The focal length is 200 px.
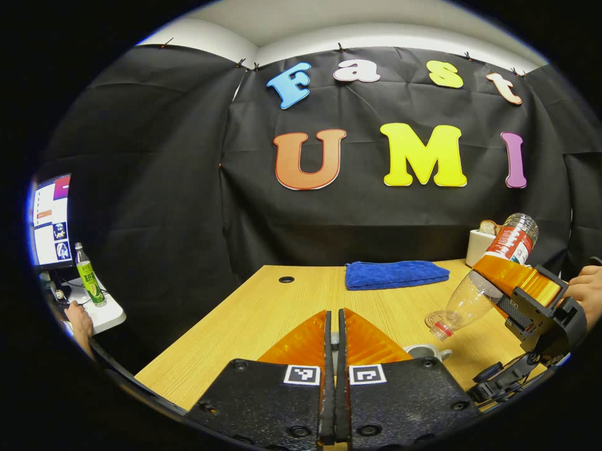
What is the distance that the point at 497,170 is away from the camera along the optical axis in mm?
487

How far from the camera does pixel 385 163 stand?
0.67 m

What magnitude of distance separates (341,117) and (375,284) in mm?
745

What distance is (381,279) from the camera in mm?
528

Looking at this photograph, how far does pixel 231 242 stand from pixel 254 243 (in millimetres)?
112

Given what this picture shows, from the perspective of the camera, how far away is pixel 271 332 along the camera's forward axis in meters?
0.35

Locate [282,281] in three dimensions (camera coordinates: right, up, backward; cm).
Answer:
(-6.5, -20.6, -63.1)

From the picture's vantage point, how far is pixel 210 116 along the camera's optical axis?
2.488 feet

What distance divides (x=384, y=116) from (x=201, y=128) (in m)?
0.80

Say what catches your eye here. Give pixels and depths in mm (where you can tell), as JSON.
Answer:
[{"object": "white toaster", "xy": [479, 245], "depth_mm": 488}, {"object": "round brown coaster", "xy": [439, 318]}, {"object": "folded blue cloth", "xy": [395, 274], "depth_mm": 541}]

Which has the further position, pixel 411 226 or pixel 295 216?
pixel 295 216

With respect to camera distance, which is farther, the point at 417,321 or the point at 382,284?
the point at 382,284

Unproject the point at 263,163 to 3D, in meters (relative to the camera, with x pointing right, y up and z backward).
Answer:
(-0.171, 0.299, -0.819)

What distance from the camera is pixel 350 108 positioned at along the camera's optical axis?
705 millimetres

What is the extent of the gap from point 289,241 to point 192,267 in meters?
0.43

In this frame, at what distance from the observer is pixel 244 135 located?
83.4cm

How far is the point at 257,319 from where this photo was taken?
402mm

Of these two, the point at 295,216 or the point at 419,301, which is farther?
the point at 295,216
